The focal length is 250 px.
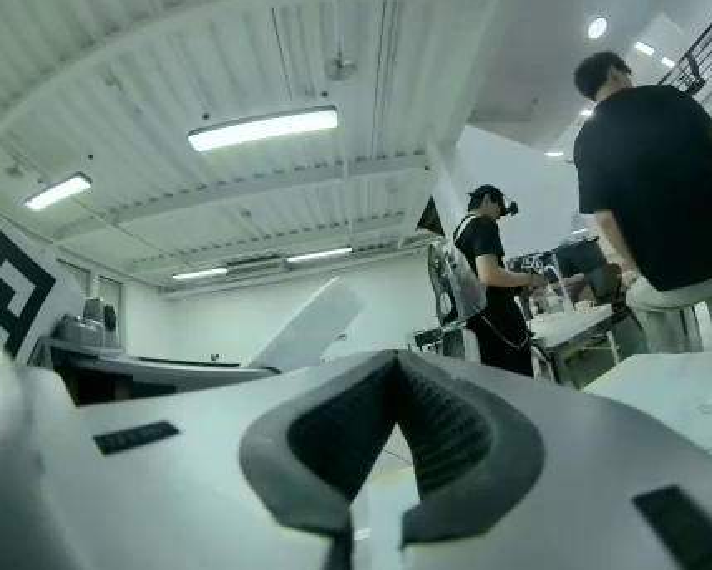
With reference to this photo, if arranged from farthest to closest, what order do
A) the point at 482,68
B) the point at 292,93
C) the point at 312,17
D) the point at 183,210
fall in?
the point at 183,210, the point at 292,93, the point at 482,68, the point at 312,17

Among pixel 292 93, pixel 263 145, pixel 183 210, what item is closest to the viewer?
pixel 292 93

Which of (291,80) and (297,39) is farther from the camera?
(291,80)

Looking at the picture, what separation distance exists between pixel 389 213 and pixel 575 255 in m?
2.896

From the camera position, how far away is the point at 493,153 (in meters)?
3.050

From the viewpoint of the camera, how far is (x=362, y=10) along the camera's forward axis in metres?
1.002

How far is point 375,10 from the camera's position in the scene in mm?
1005

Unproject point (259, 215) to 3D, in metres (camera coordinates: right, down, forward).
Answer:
(-1.407, -0.956, 3.461)

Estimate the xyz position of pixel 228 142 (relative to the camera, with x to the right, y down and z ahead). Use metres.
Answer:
(-1.006, -1.020, 1.625)

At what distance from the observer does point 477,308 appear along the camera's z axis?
102.1 centimetres

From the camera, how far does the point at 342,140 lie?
2087 mm

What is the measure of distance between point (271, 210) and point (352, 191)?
117.6 cm

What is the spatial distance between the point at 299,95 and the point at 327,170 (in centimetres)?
99.7

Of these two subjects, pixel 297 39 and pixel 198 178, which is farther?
pixel 198 178

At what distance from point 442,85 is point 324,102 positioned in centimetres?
105.6

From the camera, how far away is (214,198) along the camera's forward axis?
257.8 centimetres

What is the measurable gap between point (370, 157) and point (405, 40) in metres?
1.379

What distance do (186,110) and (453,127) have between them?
92.69 inches

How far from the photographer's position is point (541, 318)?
55.12 inches

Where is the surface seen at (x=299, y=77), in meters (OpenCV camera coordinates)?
(-0.485, -1.511, 1.475)

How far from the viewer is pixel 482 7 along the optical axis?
0.845m

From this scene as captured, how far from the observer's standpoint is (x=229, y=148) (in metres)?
2.092
